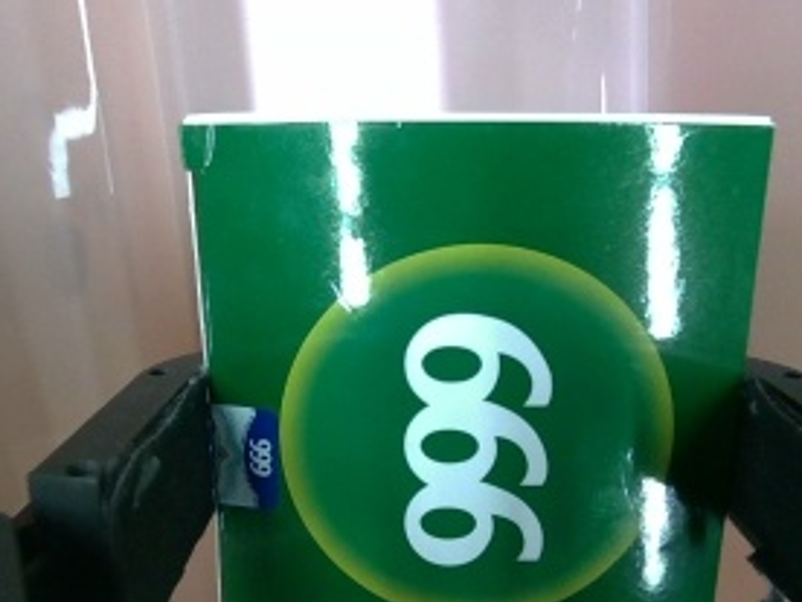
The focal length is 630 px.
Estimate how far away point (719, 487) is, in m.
0.085
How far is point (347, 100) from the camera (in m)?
0.186
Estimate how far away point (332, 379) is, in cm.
8.4
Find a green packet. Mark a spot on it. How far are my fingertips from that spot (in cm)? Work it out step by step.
Where the fingertips would meet: at (455, 379), depth ≈ 11.2 cm
Green packet: at (478, 277), depth ≈ 8.0 cm
Forward = object depth − fingertip depth = 8.0 − 11.2 = -3.2 cm
Right of the fingertips ≈ 0.0 cm
Down from the fingertips ≈ -1.5 cm
Total distance = √(forward² + right² + down²) = √((-3.2)² + 0.0² + (-1.5)²) = 3.5 cm
